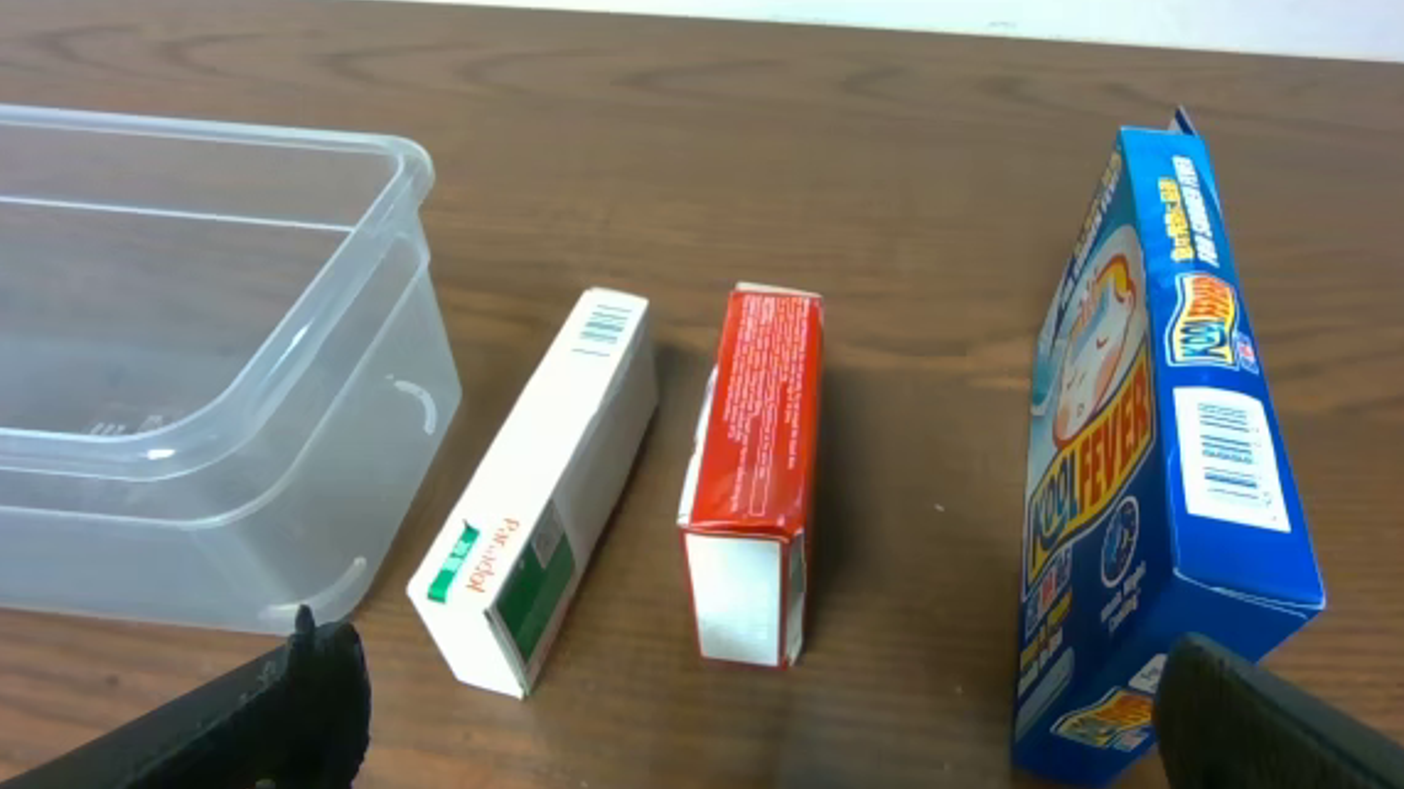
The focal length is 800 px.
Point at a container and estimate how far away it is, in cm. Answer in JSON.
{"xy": [252, 244], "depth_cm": 28.1}
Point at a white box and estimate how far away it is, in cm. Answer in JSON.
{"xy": [490, 588], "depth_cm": 19.3}
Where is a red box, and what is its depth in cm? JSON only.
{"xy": [753, 458], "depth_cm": 19.7}
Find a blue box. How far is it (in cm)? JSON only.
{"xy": [1169, 554], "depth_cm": 13.9}
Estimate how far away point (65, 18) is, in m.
0.54
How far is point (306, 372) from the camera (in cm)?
19.8
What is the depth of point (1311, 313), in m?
0.35
